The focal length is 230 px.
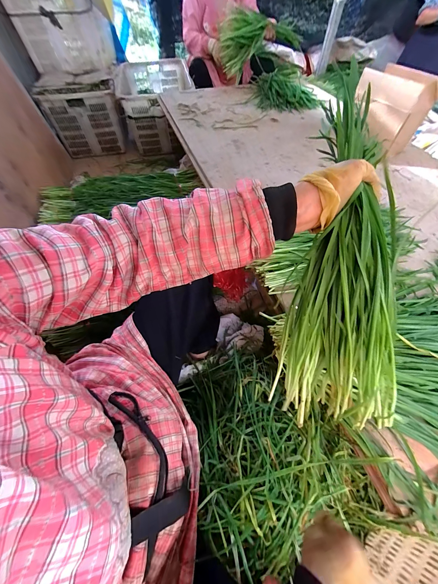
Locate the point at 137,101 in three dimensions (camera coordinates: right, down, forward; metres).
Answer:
(-0.446, -1.048, 1.245)

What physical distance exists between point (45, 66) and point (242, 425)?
207.4 centimetres

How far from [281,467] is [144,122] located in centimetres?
177.4

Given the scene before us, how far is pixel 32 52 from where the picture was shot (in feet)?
4.093

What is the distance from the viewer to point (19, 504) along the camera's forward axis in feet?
0.437

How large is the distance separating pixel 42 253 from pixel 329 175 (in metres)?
0.297

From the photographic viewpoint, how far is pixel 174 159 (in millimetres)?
1580

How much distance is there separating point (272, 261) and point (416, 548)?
2.095ft

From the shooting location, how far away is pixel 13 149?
3.449ft

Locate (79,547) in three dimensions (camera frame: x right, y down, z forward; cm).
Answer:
(-9.6, 17.6, 15.6)

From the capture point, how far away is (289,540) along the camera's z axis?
37.0 cm

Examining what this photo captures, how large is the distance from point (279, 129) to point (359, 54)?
180.8 centimetres

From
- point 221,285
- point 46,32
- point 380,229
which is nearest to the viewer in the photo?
point 380,229

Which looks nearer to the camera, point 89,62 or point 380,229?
point 380,229

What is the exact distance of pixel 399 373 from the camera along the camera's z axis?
15.85 inches

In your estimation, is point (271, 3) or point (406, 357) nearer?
point (406, 357)

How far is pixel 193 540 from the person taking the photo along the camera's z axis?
336mm

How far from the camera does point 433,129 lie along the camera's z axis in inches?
51.04

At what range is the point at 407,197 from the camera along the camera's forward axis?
74.7 cm

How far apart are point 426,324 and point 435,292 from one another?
0.449 feet

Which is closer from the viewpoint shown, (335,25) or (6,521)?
(6,521)

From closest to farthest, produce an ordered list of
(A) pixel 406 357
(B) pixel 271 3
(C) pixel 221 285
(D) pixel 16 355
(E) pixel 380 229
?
1. (D) pixel 16 355
2. (E) pixel 380 229
3. (A) pixel 406 357
4. (C) pixel 221 285
5. (B) pixel 271 3

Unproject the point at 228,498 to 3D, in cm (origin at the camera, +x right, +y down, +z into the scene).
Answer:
(1.7, 37.9, 41.6)
